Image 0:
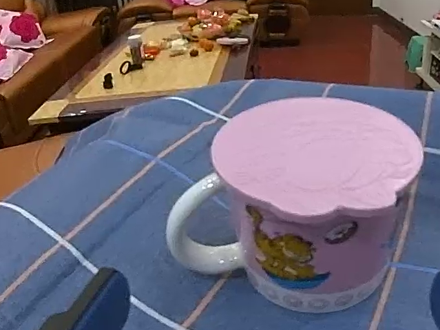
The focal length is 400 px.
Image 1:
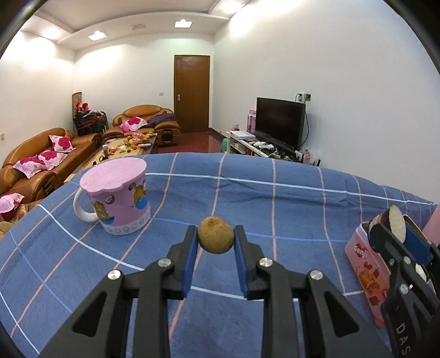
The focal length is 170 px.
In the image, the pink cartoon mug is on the left.
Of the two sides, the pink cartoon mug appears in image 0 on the right.
